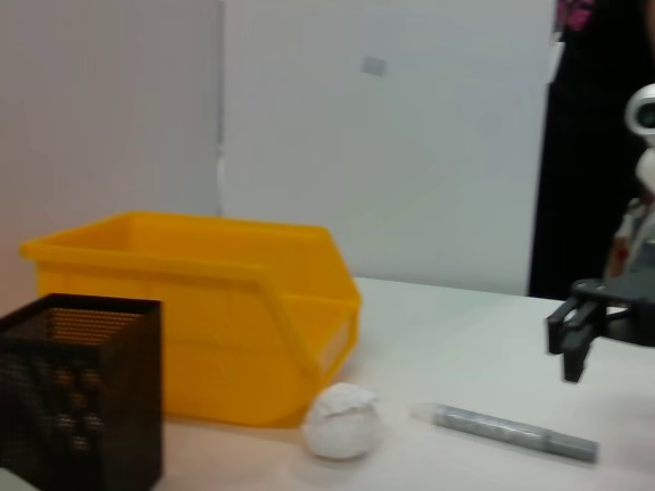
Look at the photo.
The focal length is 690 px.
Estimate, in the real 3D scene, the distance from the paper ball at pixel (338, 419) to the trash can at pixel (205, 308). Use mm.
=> Approximately 115 millimetres.
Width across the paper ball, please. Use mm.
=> Approximately 50 millimetres.
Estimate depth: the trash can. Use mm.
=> Approximately 465 millimetres.
